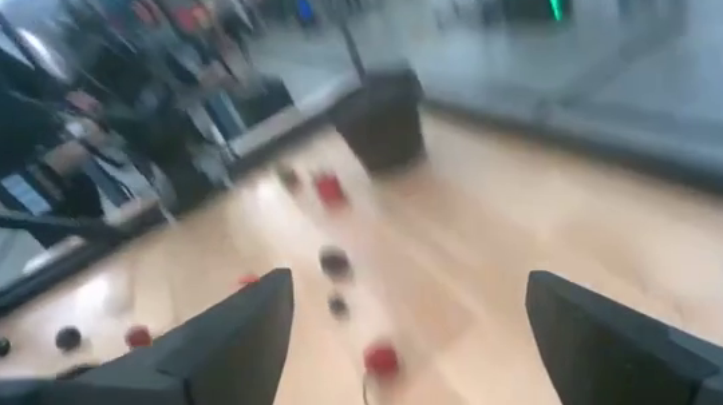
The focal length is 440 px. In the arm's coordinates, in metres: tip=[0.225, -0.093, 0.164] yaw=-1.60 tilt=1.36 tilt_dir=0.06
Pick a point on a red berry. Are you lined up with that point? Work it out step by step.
Red berry: at (380, 360)
Going straight down, the gripper lands: below the image
Error right in the image ≈ -0.078 m
Error up in the image ≈ 0.127 m
Image right, in the arm's axes = (cos(yaw), sin(yaw)) = (cos(-1.60), sin(-1.60)) = (-0.029, -1.000)
Image up, in the arm's axes = (-sin(yaw), cos(yaw)) = (1.000, -0.029)
Move = error right * image right + error up * image up = -0.078 * (-0.029, -1.000) + 0.127 * (1.000, -0.029) = (0.129, 0.074) m
Goal = tip + move = (0.225, -0.093) + (0.129, 0.074) = (0.354, -0.019) m
Length of the move = sqrt(0.129^2 + 0.074^2) = 0.149 m
Lined up (within 0.02 m)? 0.149 >= 0.02, so no
